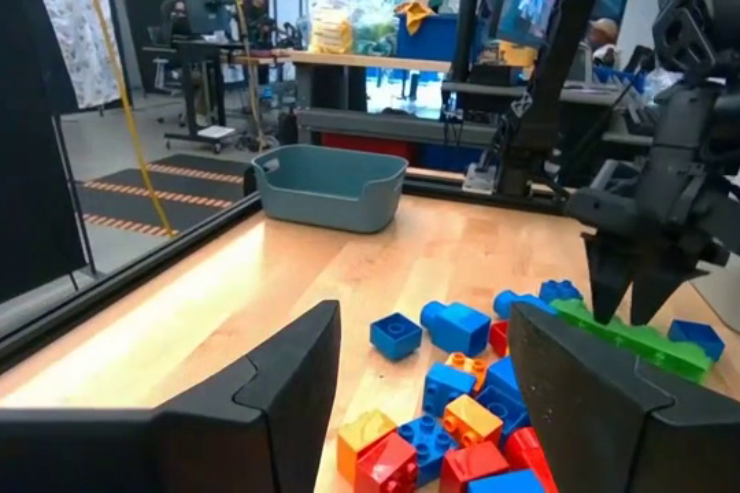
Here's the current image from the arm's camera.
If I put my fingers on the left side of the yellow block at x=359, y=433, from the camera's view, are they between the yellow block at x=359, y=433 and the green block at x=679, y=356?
no

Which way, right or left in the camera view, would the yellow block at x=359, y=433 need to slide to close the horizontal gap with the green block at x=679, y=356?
right

